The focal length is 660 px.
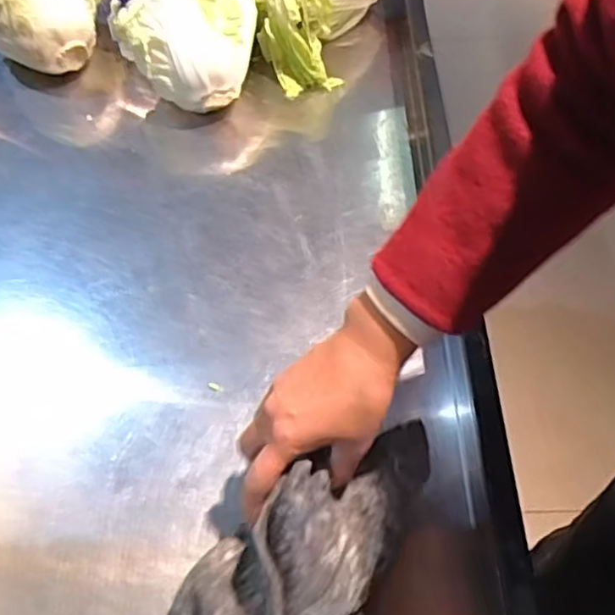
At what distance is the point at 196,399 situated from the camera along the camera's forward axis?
0.57m

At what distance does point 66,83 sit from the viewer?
0.89 meters

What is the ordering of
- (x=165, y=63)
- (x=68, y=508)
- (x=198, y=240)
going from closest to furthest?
(x=68, y=508) → (x=198, y=240) → (x=165, y=63)

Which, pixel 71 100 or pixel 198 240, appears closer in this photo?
pixel 198 240

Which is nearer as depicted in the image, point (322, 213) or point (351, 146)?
point (322, 213)

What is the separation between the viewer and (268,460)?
0.41 meters

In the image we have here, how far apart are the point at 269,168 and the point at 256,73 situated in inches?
7.76

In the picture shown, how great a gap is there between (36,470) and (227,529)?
17.2cm

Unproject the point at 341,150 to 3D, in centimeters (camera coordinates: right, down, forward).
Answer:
(4.1, -18.7, 78.1)

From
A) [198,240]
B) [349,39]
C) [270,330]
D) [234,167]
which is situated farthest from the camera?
[349,39]

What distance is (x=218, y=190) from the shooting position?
0.74 metres

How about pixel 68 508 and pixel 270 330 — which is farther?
pixel 270 330

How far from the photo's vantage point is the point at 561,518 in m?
1.29

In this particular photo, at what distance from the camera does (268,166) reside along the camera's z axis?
760mm

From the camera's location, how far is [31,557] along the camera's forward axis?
1.626 ft

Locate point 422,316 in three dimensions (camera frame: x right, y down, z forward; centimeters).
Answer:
(6.5, 0.5, 37.2)

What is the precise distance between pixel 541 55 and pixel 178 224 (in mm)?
459

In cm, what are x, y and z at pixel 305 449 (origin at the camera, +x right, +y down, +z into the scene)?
(-0.1, 8.8, 40.8)

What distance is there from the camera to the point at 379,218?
2.319 ft

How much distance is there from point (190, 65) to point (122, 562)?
0.54 metres

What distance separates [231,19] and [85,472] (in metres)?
0.54

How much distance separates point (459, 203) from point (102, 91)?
27.20 inches

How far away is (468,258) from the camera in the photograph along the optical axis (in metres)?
0.36
